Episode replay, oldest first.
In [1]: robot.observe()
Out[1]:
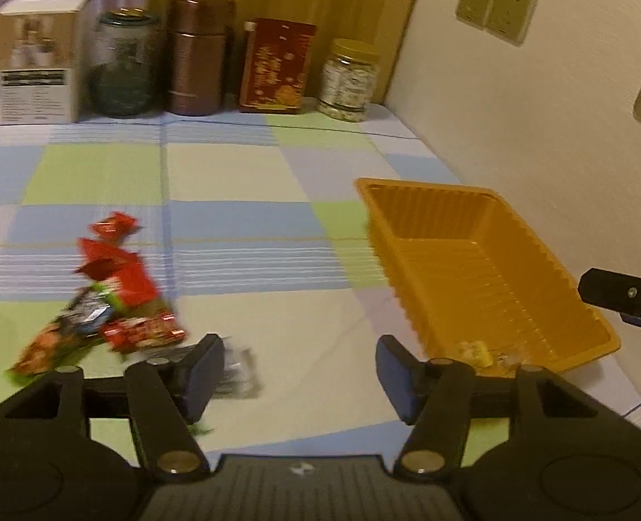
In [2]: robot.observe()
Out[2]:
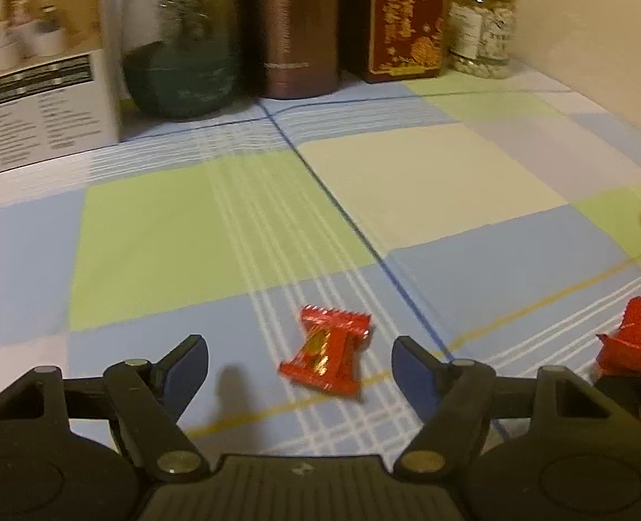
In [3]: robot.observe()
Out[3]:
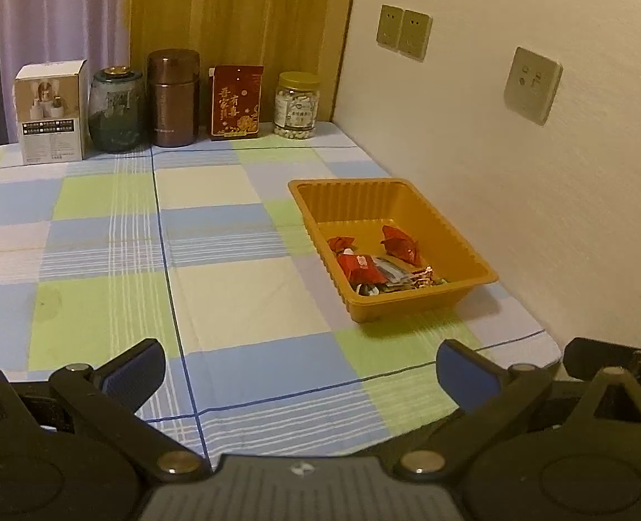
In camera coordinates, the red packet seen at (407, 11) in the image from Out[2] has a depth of 40.3 cm.
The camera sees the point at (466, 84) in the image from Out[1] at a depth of 62.8 cm.
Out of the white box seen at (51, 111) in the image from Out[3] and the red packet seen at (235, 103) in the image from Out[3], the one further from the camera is the red packet.
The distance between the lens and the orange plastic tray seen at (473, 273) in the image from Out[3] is 53.6 cm.
